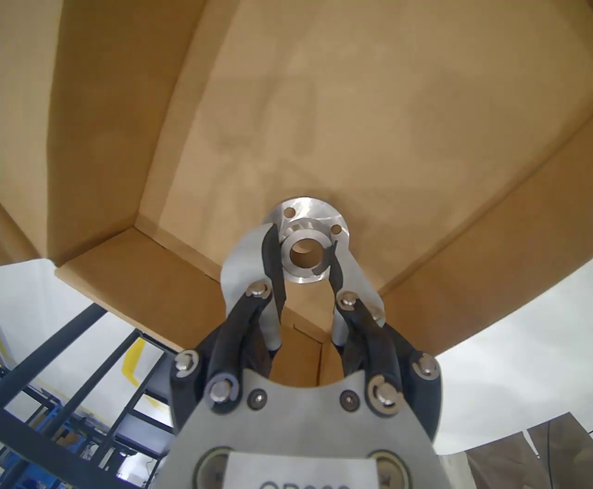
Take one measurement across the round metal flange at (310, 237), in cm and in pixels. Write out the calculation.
Real span ≈ 5.4 cm
Endpoints: (295, 197), (325, 277)
Apparent span = √((325 − 295)² + (277 − 197)²) = 85 px
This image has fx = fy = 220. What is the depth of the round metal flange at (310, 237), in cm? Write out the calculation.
Depth = focal length × real span ÷ apparent span = 220 × 5.4 ÷ 85 = 14.0 cm
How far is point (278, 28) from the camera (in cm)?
10.7
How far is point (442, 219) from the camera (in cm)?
13.9
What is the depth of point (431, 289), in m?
0.142
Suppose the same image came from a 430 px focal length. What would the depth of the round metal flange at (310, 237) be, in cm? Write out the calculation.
Depth = focal length × real span ÷ apparent span = 430 × 5.4 ÷ 85 = 27.3 cm
